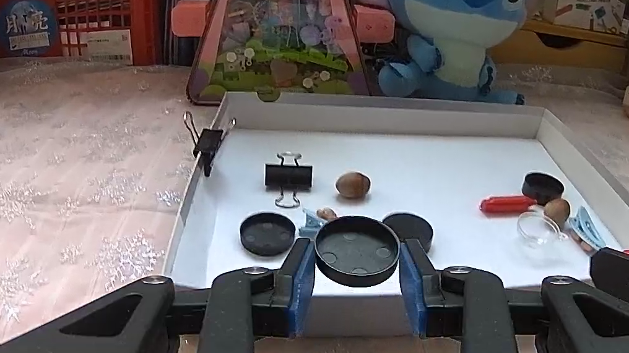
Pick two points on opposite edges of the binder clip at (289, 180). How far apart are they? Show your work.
Real size ≈ 3.3 cm
Edge pixels: (264, 180), (311, 180)
Size in pixels = 311 − 264 = 47 px
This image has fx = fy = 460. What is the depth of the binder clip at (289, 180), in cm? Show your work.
Depth = focal length × real size ÷ size in pixels = 460 × 3.3 ÷ 47 = 32.3 cm
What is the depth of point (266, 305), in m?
0.097
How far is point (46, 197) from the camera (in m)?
0.274
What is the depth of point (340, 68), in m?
0.454
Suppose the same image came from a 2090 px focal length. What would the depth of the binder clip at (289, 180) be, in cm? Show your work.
Depth = focal length × real size ÷ size in pixels = 2090 × 3.3 ÷ 47 = 146.7 cm
